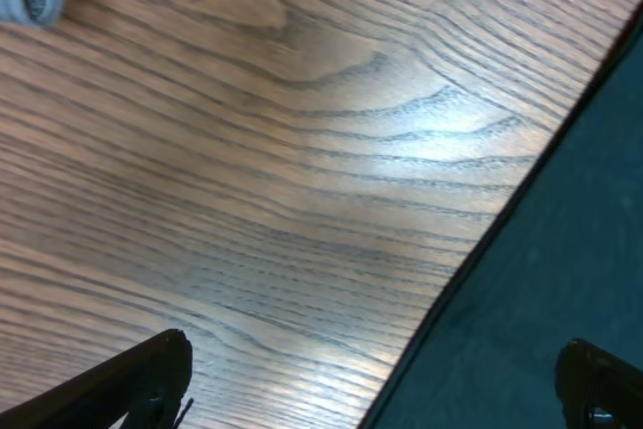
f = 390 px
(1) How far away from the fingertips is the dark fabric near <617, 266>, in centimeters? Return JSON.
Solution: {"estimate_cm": 15.0}
